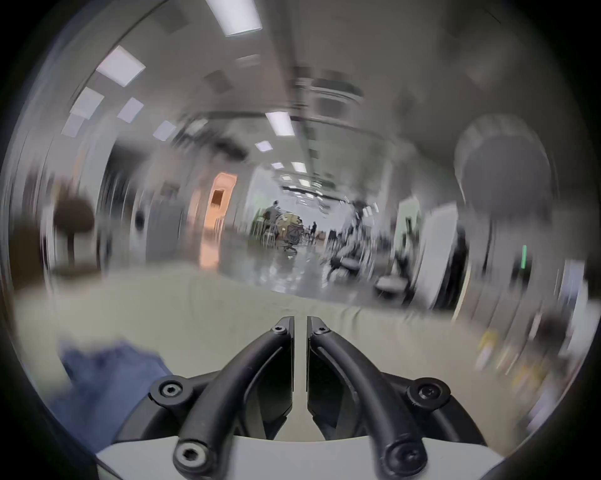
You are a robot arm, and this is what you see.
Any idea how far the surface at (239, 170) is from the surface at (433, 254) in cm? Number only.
750
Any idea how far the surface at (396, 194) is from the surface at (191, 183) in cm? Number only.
814
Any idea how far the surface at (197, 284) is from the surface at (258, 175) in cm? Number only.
696
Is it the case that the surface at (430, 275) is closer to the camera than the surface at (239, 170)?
Yes
